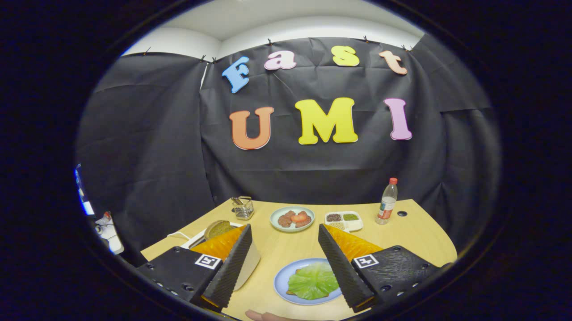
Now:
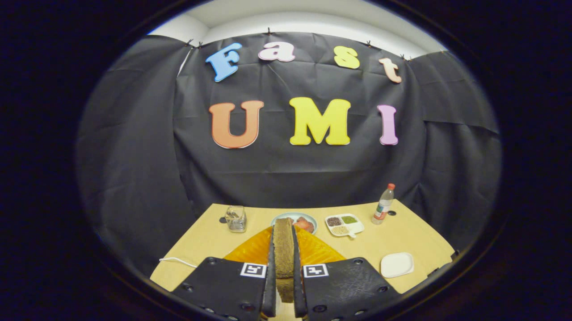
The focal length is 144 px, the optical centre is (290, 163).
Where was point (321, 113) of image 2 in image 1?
[326, 113]
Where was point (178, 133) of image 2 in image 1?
[205, 138]
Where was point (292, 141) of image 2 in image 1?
[301, 141]
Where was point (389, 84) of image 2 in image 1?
[394, 77]
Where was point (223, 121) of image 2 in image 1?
[241, 127]
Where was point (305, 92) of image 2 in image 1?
[309, 95]
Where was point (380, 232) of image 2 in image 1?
[381, 231]
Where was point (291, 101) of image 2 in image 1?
[296, 105]
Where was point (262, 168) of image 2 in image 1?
[275, 166]
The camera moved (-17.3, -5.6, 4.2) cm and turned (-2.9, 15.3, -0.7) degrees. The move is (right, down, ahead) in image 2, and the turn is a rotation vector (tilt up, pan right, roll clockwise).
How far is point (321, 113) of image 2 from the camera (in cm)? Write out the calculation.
Match in image 1: (326, 113)
Lens distortion: too large to triangulate
Depth by eye: about 76.7 cm
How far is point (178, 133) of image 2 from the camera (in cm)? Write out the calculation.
Match in image 1: (205, 138)
Lens distortion: too large to triangulate
Depth by eye: about 69.0 cm
